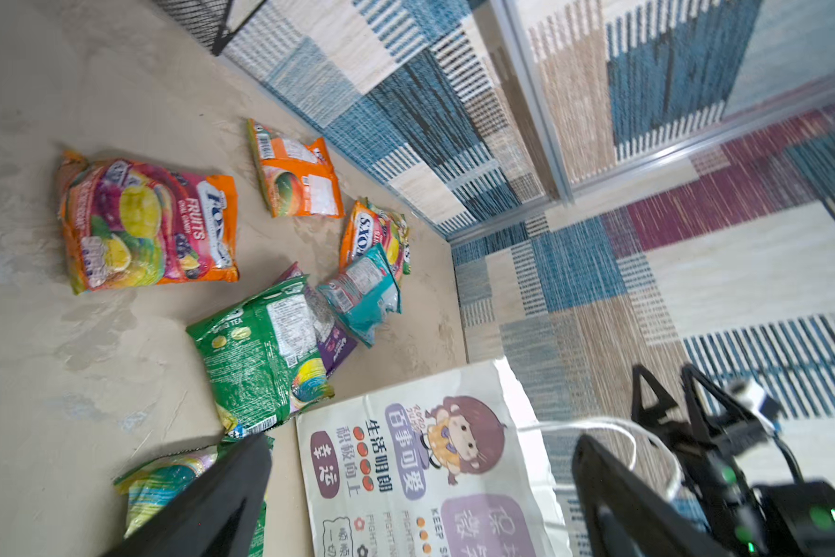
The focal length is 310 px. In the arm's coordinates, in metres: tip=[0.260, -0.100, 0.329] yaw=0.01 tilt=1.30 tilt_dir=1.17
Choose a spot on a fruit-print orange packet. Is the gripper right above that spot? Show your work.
Fruit-print orange packet: at (147, 224)
Where the gripper would land: (70, 494)
Offset right in the image ≈ -0.051 m (measured in the arm's xy plane; from this camera angle, the point appears right of the landing spot)
Offset up in the image ≈ 0.199 m
Image right, in the arm's axes = (cos(yaw), sin(yaw)) = (cos(0.01), sin(0.01)) = (1.000, 0.010)
Image up, in the arm's axes = (-sin(yaw), cos(yaw)) = (-0.010, 1.000)
Move = offset right × image right + offset up × image up = -0.051 × (1.000, 0.010) + 0.199 × (-0.010, 1.000) = (-0.053, 0.198) m
Target = tip + move = (0.260, -0.100) + (-0.053, 0.198) = (0.207, 0.098) m
Distance to move = √((-0.053)² + 0.198²) = 0.205 m
Lined up (within 0.02 m)? 0.205 ≥ 0.02, so no
